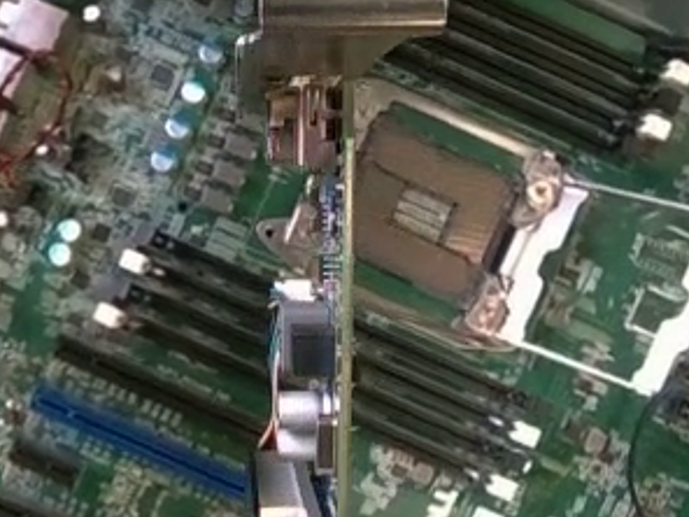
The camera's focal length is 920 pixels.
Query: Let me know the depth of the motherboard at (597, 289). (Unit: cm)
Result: 34.4
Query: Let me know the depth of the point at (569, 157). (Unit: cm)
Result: 34.5
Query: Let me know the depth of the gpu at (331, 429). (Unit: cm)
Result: 14.7
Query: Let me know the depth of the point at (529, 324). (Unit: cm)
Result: 34.0
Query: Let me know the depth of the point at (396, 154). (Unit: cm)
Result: 33.6
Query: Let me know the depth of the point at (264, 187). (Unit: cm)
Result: 33.2
